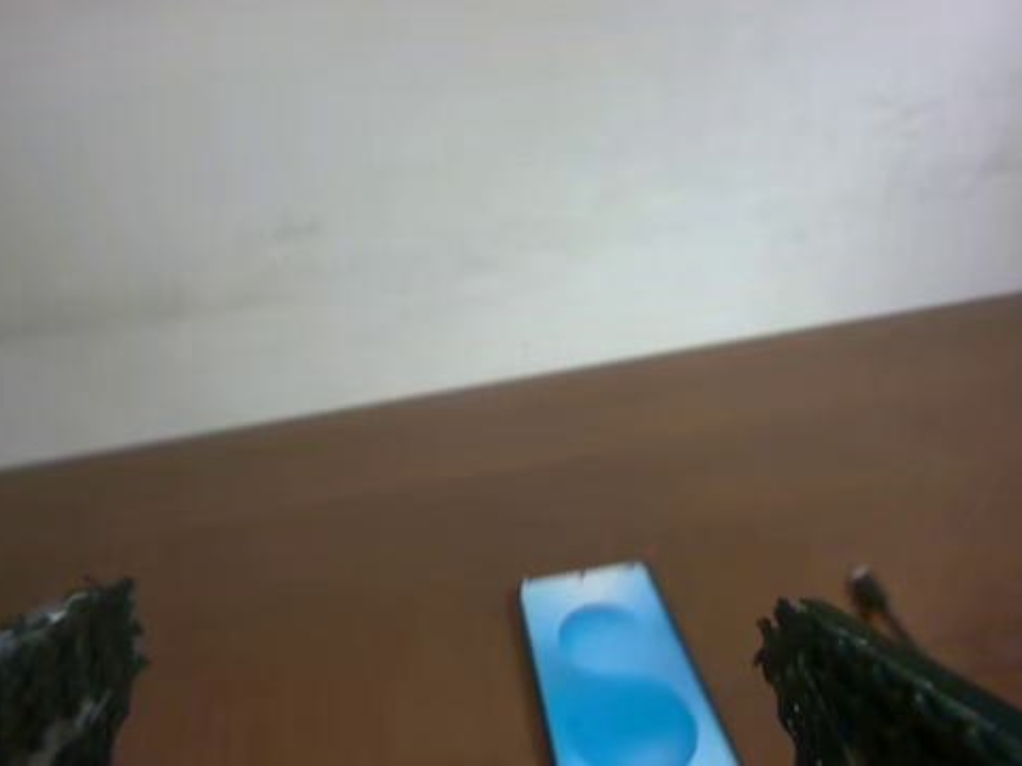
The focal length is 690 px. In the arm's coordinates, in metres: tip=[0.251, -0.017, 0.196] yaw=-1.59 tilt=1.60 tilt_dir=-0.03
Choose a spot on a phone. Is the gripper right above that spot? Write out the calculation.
Phone: pixel (631, 715)
Going straight down, the gripper lands: below the image
Offset right in the image ≈ 0.047 m
Offset up in the image ≈ 0.149 m
Image right, in the arm's axes = (cos(yaw), sin(yaw)) = (cos(-1.59), sin(-1.59)) = (-0.019, -1.000)
Image up, in the arm's axes = (-sin(yaw), cos(yaw)) = (1.000, -0.019)
Move = offset right × image right + offset up × image up = 0.047 × (-0.019, -1.000) + 0.149 × (1.000, -0.019) = (0.148, -0.050) m
New position = tip + move = (0.251, -0.017) + (0.148, -0.050) = (0.399, -0.067) m
Distance to move = √(0.148² + (-0.050)²) = 0.156 m
Lined up (within 0.02 m)? 0.156 ≥ 0.02, so no
